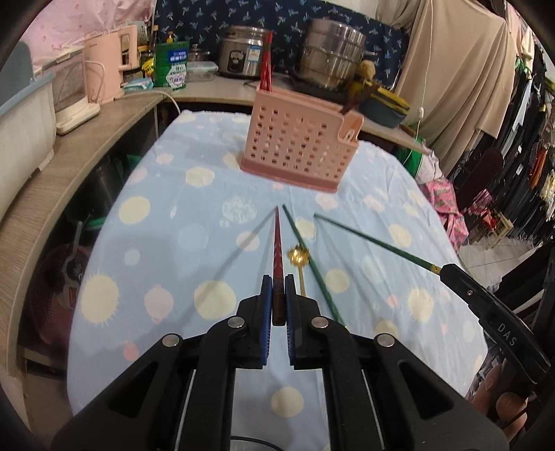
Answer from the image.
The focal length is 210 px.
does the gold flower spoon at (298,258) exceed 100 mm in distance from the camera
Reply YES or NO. YES
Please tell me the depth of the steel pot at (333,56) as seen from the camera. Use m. 0.616 m, roughly.
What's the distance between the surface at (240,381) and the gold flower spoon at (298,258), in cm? I get 16.2 cm.
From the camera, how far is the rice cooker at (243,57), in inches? Maybe 26.4 in.
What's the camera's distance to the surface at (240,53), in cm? 65.7 cm.
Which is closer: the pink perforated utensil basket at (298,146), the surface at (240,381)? The closer one is the surface at (240,381).
